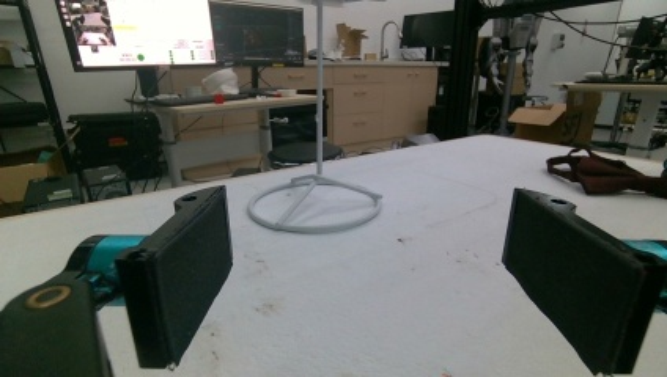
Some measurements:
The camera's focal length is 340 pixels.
How far is the spot at (187, 109) from me, looking through this camera? Answer in a sentence.

The spot at (187, 109) has a depth from the camera of 1.36 m.

Distance of the spot at (153, 153) from the lens? Answer in a sentence.

From the viewpoint of this photo, the spot at (153, 153) is 2.45 m away.

what depth is the spot at (96, 101) at
Answer in a sentence.

From the lens, the spot at (96, 101) is about 2.61 m away.

Depth to the spot at (178, 335), please. Answer in a sentence.

From the lens, the spot at (178, 335) is about 0.07 m away.

Please tell me the depth of the spot at (480, 93) as seen from the camera. Answer in a sentence.

In this image, the depth of the spot at (480, 93) is roughly 3.63 m.

camera distance: the spot at (367, 172) less than the spot at (468, 79)? (Y/N)

Y

Can you estimate how far the spot at (367, 172) is from the spot at (187, 109)? Answer in a sentence.

The spot at (187, 109) and the spot at (367, 172) sit about 1.12 m from each other.

